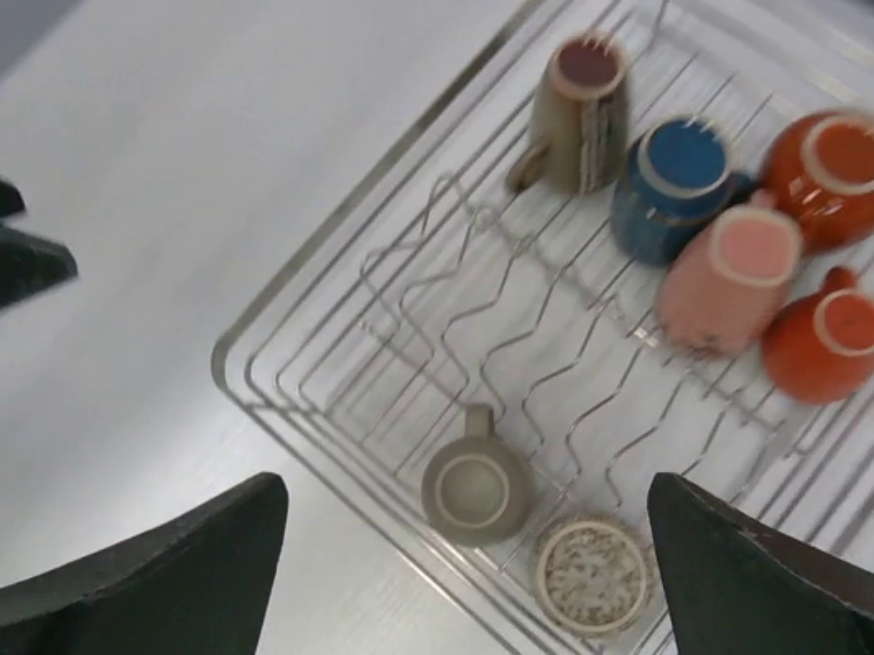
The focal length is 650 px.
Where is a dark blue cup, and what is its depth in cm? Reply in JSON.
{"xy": [682, 178], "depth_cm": 34.9}
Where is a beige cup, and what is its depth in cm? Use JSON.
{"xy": [725, 288], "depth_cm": 33.4}
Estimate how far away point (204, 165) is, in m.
0.490
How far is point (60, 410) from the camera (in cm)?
45.9
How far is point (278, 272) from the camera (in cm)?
46.4
